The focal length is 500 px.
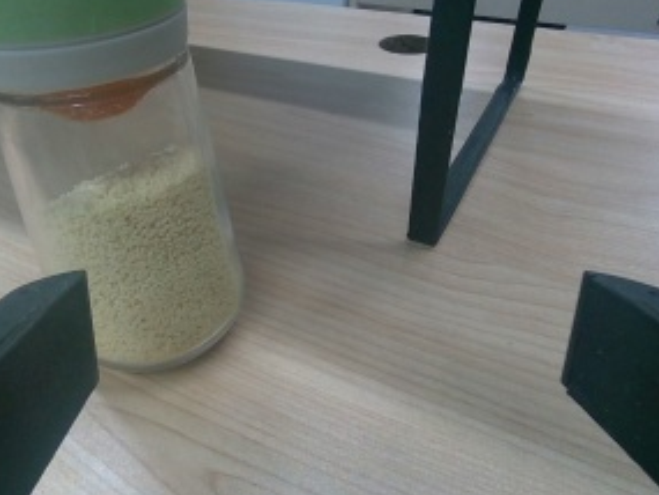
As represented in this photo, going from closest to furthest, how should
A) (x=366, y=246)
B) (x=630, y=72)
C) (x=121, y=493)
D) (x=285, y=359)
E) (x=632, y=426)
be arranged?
1. (x=632, y=426)
2. (x=121, y=493)
3. (x=285, y=359)
4. (x=366, y=246)
5. (x=630, y=72)

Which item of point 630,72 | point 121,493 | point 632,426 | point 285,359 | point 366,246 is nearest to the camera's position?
point 632,426

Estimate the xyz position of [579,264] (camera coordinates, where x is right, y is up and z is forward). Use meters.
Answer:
(0.078, -0.006, 0.166)

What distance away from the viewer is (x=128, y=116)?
0.09 m

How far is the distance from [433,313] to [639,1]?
136.5cm

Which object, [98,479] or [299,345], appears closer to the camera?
[98,479]

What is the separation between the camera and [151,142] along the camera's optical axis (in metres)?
0.10

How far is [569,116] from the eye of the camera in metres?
0.25

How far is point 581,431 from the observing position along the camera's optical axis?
12.0 centimetres

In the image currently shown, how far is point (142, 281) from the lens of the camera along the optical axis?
10.7 centimetres

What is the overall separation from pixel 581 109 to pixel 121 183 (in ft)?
0.78

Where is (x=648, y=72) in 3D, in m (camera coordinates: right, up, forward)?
(0.177, 0.097, 0.297)

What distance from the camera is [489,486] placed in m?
0.11

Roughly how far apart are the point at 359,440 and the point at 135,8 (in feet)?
0.32

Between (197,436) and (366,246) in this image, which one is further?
(366,246)

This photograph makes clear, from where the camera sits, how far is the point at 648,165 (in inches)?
8.48

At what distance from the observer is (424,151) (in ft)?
0.48

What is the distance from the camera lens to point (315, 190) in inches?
7.77

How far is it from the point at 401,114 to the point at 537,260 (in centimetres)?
11.6

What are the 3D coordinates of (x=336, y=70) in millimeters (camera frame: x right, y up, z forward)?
(3, 106, 303)

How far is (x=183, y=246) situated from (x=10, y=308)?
0.05 metres
